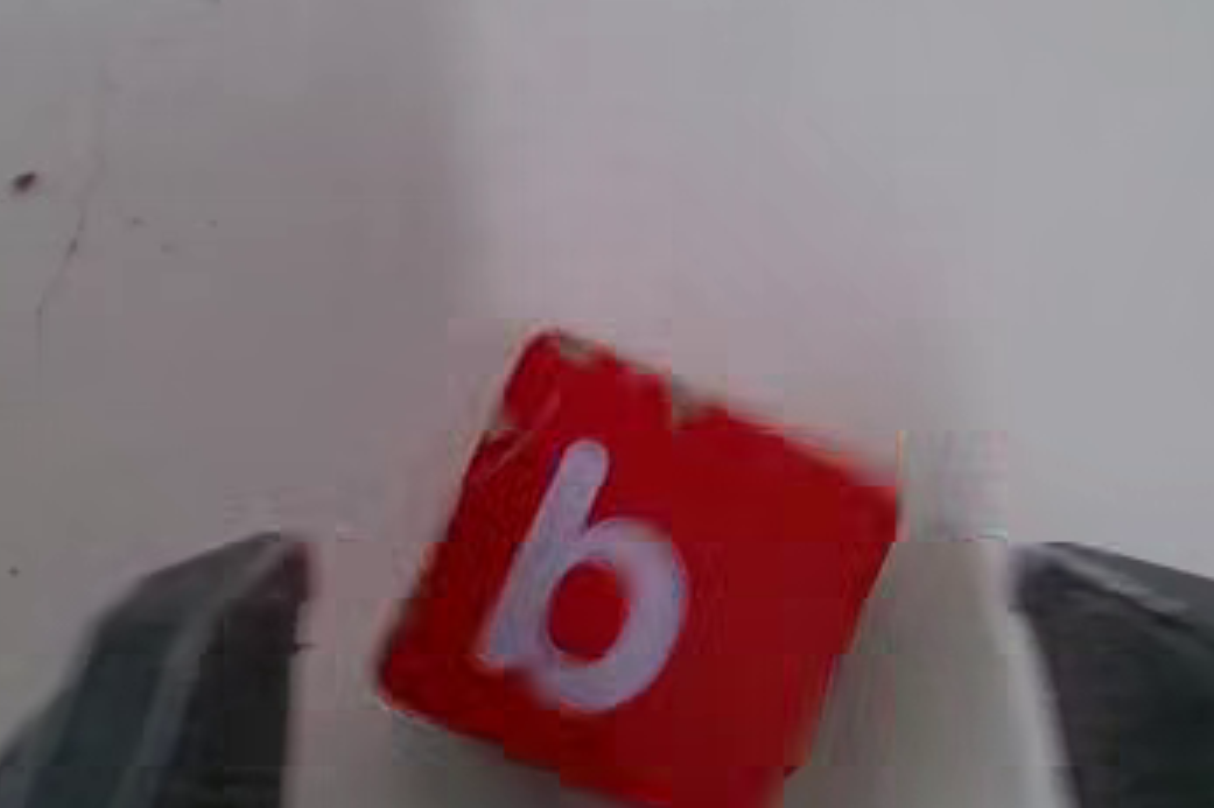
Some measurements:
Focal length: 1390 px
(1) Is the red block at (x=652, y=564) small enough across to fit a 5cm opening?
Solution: Yes
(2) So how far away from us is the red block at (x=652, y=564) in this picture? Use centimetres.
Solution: 9.8
